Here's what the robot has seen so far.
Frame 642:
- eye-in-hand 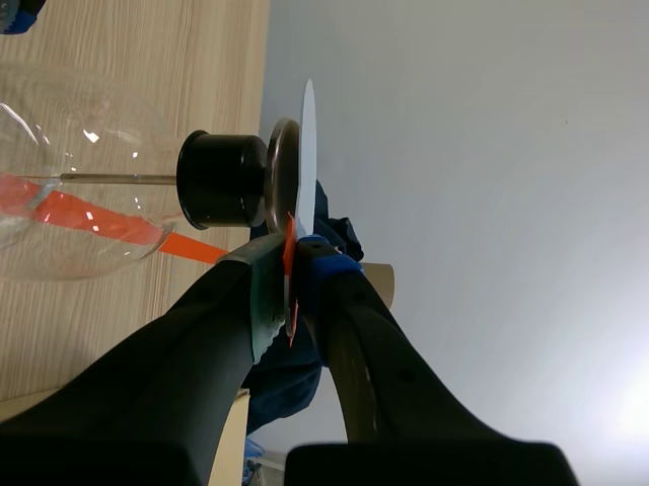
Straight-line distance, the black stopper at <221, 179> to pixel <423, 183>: 37.4 inches.
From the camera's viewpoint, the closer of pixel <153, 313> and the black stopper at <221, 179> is the black stopper at <221, 179>.
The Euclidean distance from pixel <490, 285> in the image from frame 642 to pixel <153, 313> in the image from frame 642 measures 41.3 inches.
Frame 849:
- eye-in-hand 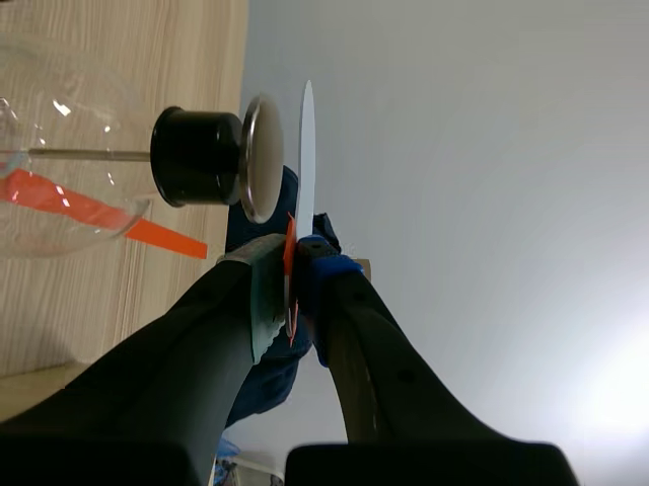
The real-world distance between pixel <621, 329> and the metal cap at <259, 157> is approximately 57.8 inches.
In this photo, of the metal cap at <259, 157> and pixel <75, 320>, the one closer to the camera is the metal cap at <259, 157>.
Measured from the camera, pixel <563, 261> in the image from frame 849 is 44.0 inches away.
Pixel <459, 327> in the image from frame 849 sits 51.0 inches from the camera.
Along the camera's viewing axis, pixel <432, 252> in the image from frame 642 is 45.0 inches out.
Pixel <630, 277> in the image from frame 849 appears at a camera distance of 44.2 inches.
